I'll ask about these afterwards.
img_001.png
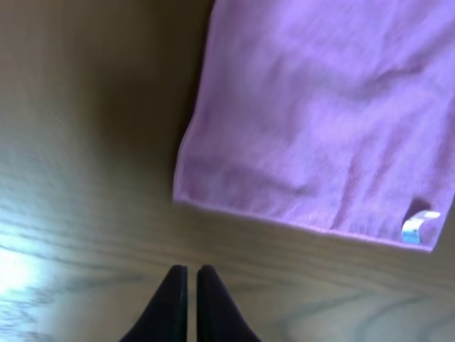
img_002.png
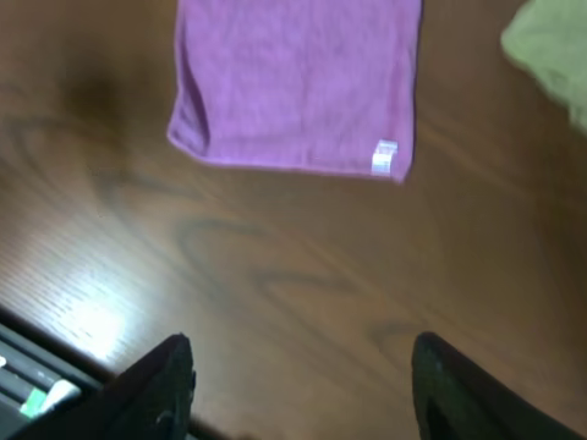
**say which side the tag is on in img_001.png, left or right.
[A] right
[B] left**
[A]

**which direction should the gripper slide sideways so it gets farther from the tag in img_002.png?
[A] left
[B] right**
[A]

